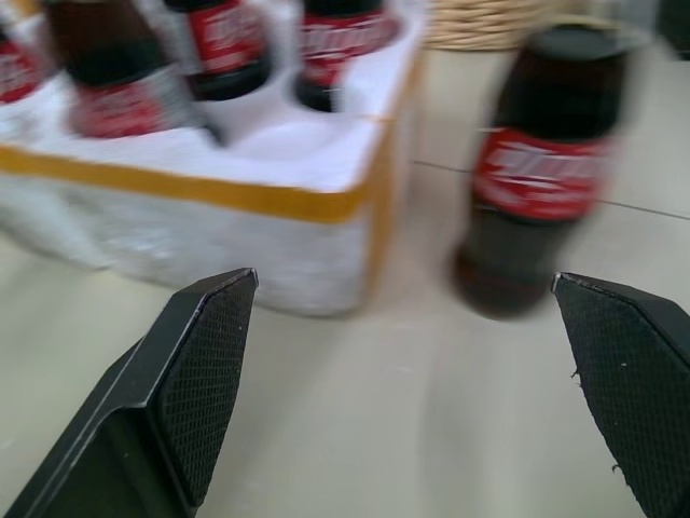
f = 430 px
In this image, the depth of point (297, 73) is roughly 21.8 cm.
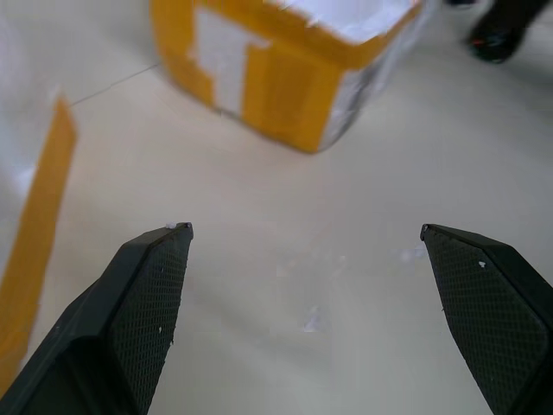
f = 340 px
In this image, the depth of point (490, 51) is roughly 36.0 cm.
